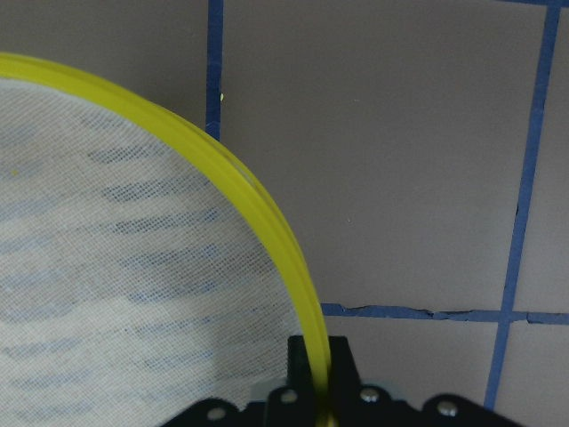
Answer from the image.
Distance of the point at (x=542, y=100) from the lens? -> Approx. 0.298 m
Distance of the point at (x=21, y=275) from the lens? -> Approx. 0.153 m
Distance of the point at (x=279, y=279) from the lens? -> Approx. 0.152 m
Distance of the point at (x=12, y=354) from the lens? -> Approx. 0.159 m
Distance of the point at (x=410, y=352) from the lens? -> Approx. 0.334 m
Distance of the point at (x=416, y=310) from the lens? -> Approx. 0.327 m
